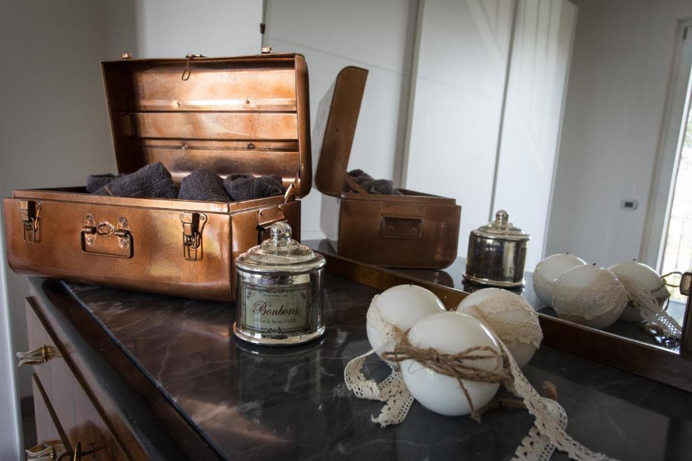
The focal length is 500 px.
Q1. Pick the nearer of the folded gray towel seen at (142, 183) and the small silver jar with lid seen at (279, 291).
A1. The small silver jar with lid

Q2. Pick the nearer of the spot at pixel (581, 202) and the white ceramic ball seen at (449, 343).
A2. The white ceramic ball seen at (449, 343)

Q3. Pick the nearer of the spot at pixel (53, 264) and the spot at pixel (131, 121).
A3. The spot at pixel (53, 264)

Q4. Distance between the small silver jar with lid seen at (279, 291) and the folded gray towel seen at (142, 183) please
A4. 0.382 meters

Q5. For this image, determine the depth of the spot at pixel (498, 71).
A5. 0.771 meters

